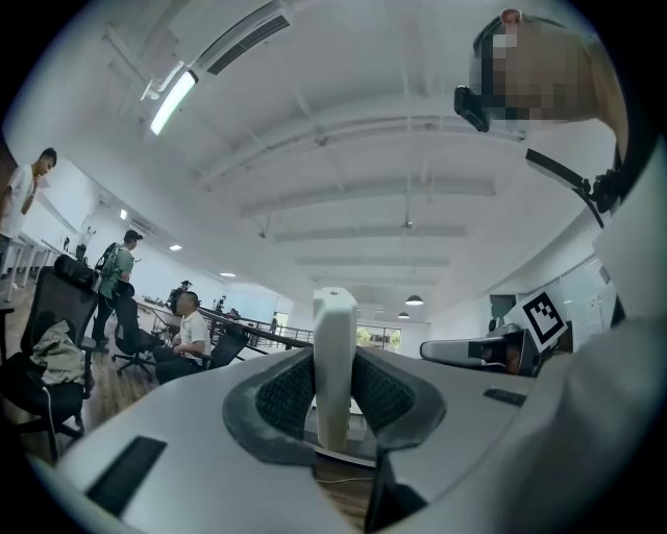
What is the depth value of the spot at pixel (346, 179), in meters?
2.782 meters, roughly.
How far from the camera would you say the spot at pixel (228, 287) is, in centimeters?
I'd estimate 597.0 centimeters.
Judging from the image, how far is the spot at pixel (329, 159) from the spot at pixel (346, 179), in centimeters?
Roughly 57.1 centimeters.
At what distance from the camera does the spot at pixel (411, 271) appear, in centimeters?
About 553.0 centimeters.
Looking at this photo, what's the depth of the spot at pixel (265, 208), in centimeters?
It's roughly 367.5 centimeters from the lens.
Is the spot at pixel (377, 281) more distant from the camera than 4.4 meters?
Yes
